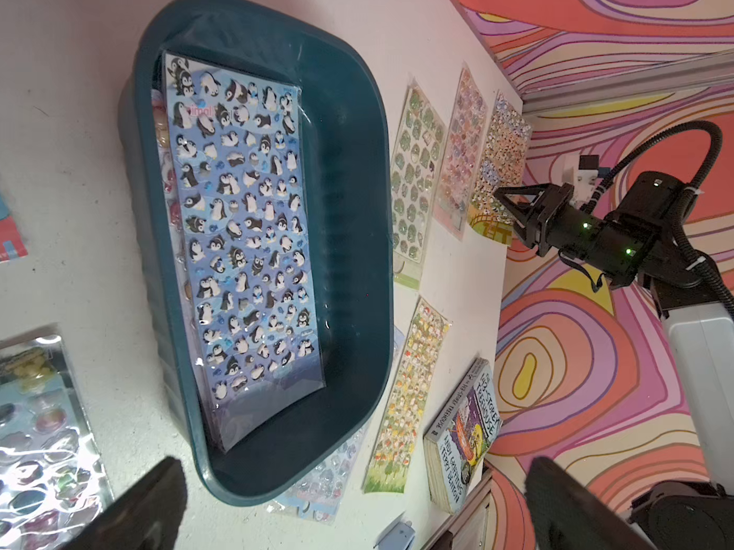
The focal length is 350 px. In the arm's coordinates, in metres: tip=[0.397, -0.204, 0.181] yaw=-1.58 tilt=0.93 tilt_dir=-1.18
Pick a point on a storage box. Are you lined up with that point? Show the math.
Storage box: pixel (354, 200)
Spot straight below the gripper: (178, 378)
Error right in the image ≈ 0.150 m
Error up in the image ≈ 0.081 m
Image right, in the arm's axes = (cos(yaw), sin(yaw)) = (cos(-1.58), sin(-1.58)) = (-0.009, -1.000)
Image up, in the arm's axes = (-sin(yaw), cos(yaw)) = (1.000, -0.009)
Move = error right * image right + error up * image up = 0.150 * (-0.009, -1.000) + 0.081 * (1.000, -0.009) = (0.080, -0.151) m
Goal = tip + move = (0.397, -0.204) + (0.080, -0.151) = (0.477, -0.355) m
Length of the move = sqrt(0.080^2 + (-0.151)^2) = 0.171 m
Lined up (within 0.02 m)? 0.171 >= 0.02, so no
